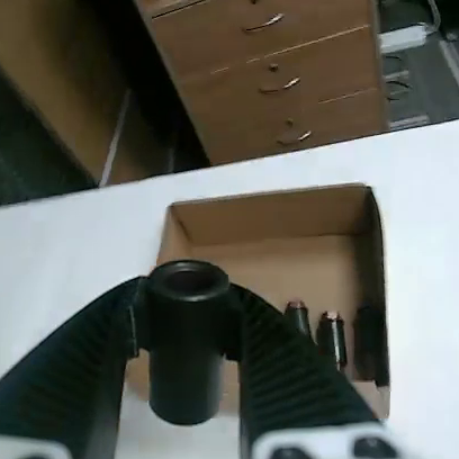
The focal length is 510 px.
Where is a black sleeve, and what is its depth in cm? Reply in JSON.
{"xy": [187, 343], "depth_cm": 13.0}
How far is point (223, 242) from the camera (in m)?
0.52
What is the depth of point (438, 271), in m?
0.42
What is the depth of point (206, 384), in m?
0.14
